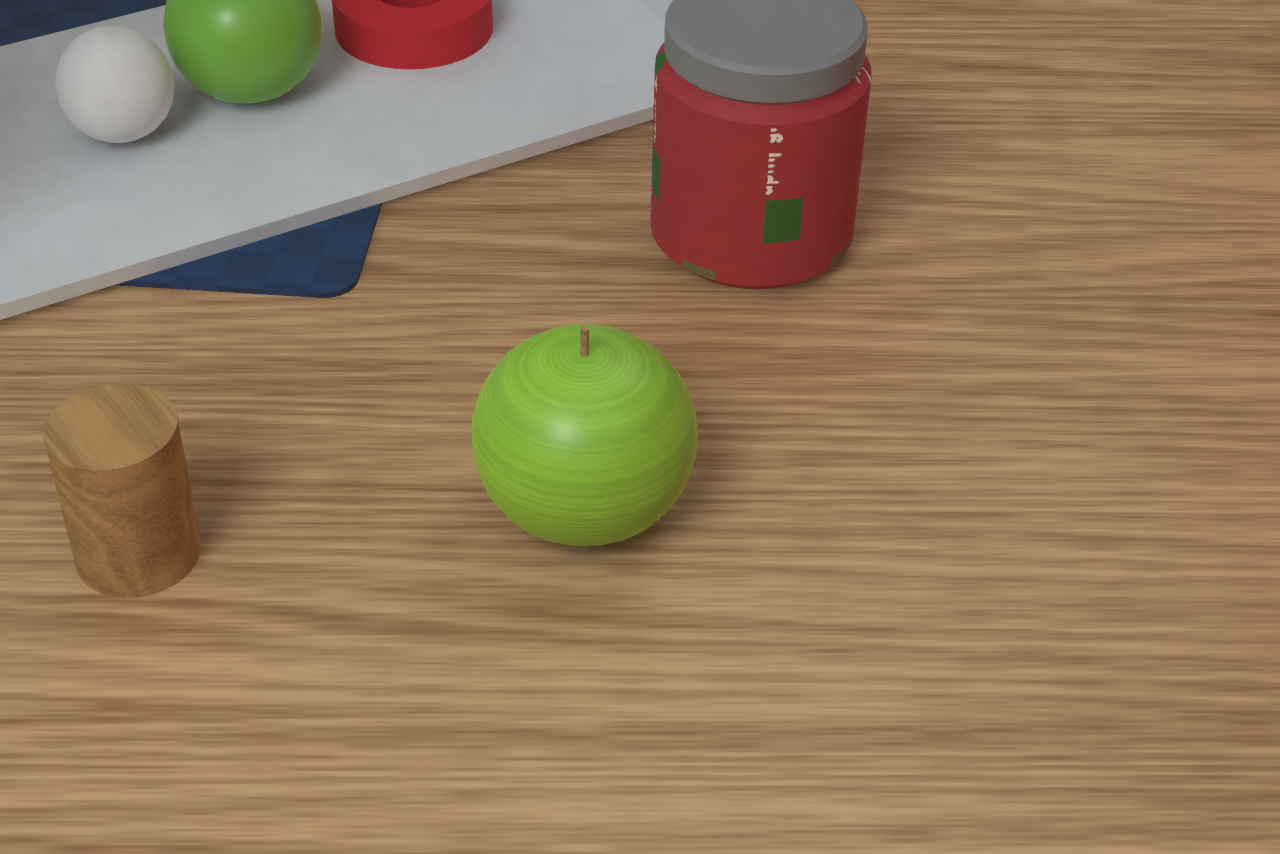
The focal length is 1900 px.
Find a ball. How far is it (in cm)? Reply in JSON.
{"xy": [114, 84], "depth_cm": 73.5}
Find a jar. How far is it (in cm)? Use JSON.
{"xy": [758, 137], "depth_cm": 66.6}
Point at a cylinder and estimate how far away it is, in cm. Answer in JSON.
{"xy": [123, 489], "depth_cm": 56.3}
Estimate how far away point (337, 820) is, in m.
0.530
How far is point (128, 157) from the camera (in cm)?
76.0
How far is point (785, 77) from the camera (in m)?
0.654
